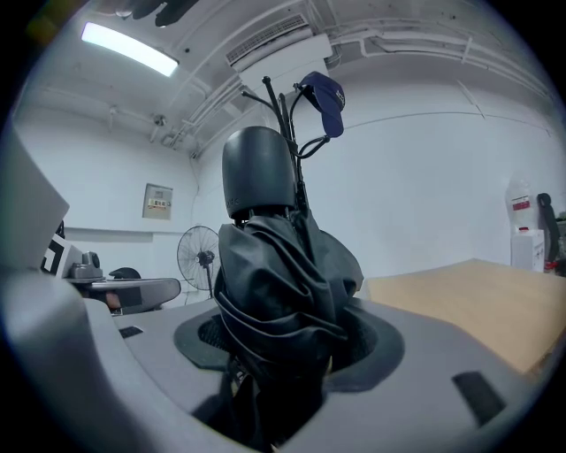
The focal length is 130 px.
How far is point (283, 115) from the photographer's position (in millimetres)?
426

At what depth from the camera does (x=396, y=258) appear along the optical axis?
2.840ft

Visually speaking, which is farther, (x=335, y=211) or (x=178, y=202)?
(x=178, y=202)

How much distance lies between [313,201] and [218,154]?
1996 millimetres

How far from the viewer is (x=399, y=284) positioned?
681 millimetres

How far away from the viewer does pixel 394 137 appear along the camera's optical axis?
889mm

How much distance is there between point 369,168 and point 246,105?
2.220m

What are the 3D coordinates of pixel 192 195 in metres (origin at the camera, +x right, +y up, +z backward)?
(-1.810, 0.627, -2.263)

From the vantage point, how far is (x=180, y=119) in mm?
1512

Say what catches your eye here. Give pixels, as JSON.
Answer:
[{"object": "folded black umbrella", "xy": [274, 291]}]

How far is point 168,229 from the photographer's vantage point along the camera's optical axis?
1809 millimetres

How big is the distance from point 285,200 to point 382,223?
1.151 m

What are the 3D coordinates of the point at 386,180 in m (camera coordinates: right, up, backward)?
(0.850, 0.389, -0.934)

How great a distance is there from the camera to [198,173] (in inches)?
93.88

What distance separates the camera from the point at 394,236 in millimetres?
887

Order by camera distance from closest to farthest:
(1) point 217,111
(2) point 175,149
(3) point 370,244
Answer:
(3) point 370,244 → (1) point 217,111 → (2) point 175,149

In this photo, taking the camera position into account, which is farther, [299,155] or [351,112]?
[351,112]

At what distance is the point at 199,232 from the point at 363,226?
188.4 centimetres
